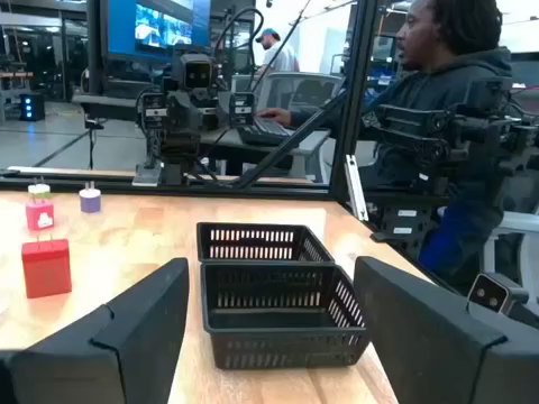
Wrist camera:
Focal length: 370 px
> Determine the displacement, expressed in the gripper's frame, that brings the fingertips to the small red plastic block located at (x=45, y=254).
left 0.212 meters / down 0.122 meters / forward 0.242 meters
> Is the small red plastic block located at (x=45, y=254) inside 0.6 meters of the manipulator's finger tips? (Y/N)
Y
